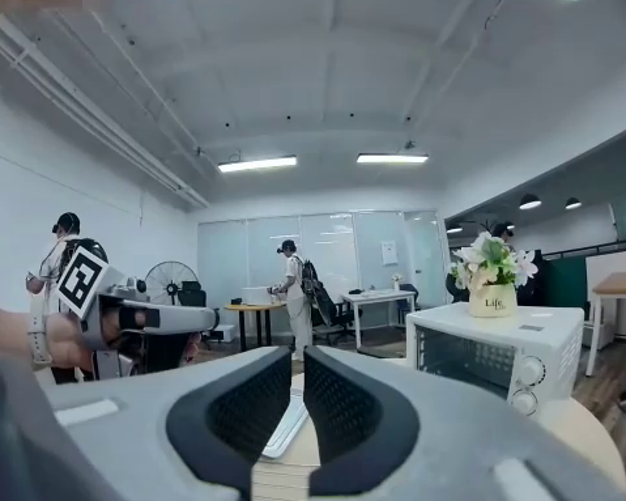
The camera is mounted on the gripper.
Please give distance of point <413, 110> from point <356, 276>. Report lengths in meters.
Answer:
Roughly 3.294 meters in a straight line.
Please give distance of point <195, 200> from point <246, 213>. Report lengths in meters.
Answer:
Roughly 1.131 meters in a straight line.
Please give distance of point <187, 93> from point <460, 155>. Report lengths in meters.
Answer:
Roughly 4.939 meters in a straight line.
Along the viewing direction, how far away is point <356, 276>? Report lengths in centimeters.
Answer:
I'd say 394.1 centimeters.
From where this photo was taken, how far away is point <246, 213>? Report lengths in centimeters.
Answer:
404.2 centimeters or so.
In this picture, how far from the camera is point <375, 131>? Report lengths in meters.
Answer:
The camera is 3.250 meters from point <375, 131>.
